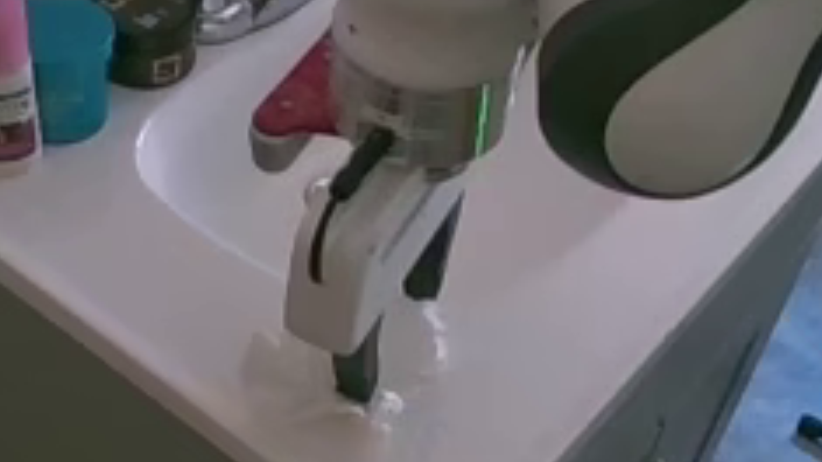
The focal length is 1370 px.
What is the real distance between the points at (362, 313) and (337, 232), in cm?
5.1
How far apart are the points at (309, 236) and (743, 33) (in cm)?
21.6
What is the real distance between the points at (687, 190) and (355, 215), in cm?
15.3
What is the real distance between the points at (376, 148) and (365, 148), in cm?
0.5
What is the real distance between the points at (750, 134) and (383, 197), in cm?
17.6
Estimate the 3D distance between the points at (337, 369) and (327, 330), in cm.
10.3
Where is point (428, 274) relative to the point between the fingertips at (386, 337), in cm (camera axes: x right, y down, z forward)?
2.4, -3.5, 1.1
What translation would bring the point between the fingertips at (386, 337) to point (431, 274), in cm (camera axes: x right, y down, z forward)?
2.6, -3.5, 1.0
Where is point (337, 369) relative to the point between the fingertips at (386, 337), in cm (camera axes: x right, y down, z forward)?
-2.6, 1.2, -4.8
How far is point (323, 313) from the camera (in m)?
0.63
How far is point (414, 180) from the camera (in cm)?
63.4
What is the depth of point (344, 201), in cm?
59.3
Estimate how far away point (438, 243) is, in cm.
76.9
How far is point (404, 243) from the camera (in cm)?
65.9
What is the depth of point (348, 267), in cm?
60.6
